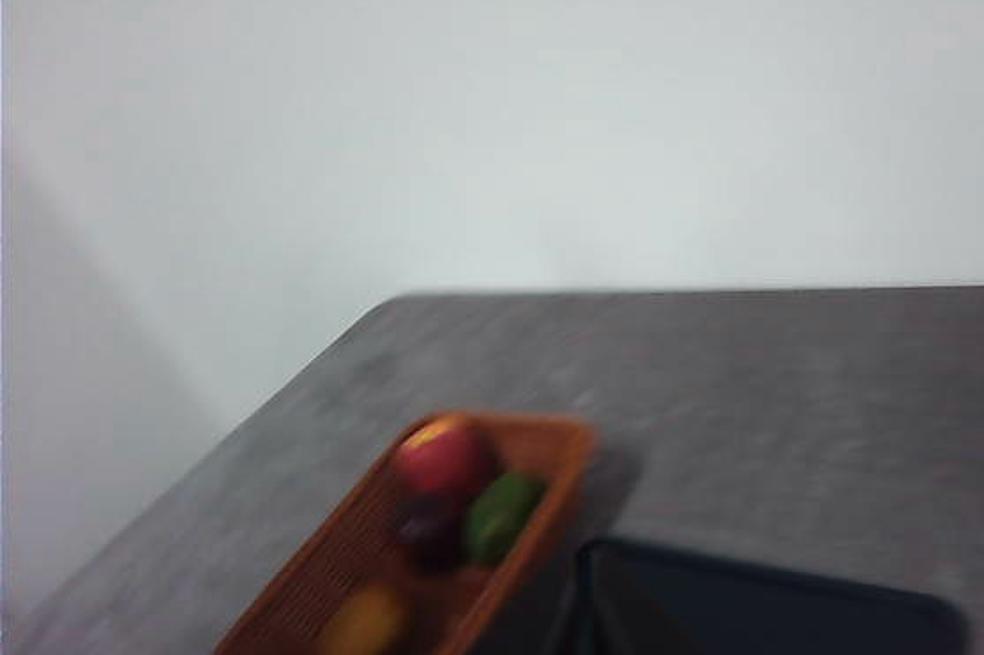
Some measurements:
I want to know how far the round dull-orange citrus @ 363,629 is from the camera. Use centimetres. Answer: ~53.9 centimetres
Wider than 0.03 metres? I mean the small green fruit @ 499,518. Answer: Yes
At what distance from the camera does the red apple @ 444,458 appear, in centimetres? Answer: ~63.9 centimetres
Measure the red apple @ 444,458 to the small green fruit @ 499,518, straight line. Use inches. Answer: ~3.3 inches
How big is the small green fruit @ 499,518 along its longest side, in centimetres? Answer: ~7.4 centimetres
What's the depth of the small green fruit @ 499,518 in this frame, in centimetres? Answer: ~58.3 centimetres
